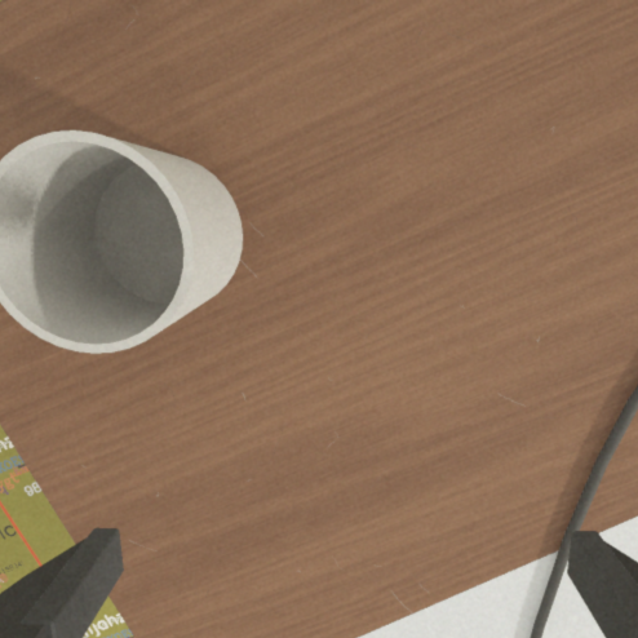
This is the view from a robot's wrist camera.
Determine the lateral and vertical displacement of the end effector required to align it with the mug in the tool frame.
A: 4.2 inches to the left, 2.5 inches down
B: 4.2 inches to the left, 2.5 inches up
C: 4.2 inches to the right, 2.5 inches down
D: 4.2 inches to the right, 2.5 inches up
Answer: B
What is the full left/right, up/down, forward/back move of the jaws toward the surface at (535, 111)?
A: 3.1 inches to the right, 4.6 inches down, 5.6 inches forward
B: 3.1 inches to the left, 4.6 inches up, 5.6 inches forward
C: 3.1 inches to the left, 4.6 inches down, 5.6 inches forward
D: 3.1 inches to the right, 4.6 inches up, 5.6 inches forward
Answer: D
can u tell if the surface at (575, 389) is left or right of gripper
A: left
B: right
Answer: B
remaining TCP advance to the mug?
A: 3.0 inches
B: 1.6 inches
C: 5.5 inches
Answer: C
